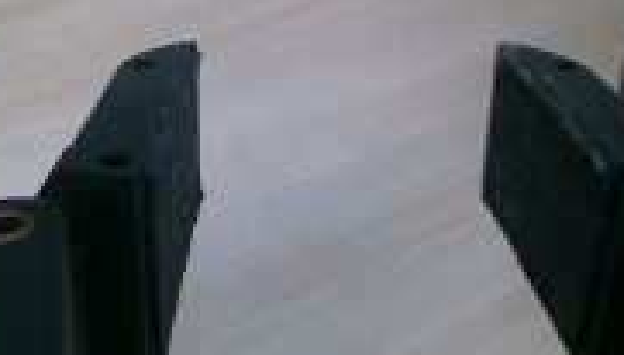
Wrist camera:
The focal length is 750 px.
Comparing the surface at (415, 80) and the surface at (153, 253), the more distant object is the surface at (415, 80).
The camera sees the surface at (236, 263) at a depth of 160 millimeters.
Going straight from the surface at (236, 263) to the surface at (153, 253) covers 78 millimeters.
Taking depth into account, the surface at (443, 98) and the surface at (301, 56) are 38 millimeters apart.
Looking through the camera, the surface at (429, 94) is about 194 millimeters away.
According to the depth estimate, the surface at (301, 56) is 193 millimeters from the camera.
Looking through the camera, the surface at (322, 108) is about 185 millimeters away.
